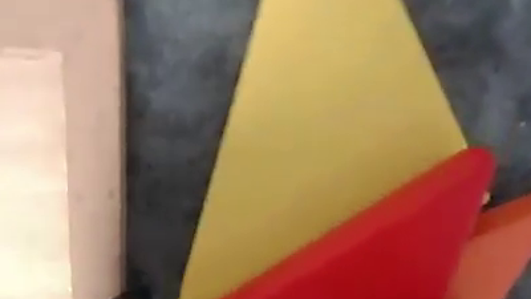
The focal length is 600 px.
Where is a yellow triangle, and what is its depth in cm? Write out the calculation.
Pixel: (339, 116)
Opposite edges: (235, 96), (448, 155)
Size in the image = sqrt((448 - 235)^2 + (155 - 96)^2) = 221 px
Physical size ≈ 3.8 cm
Distance = focal length * physical size / size in the image = 600 * 3.8 / 221 = 10.3 cm
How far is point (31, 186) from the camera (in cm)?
11.4
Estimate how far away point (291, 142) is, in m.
0.104
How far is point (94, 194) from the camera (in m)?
0.108
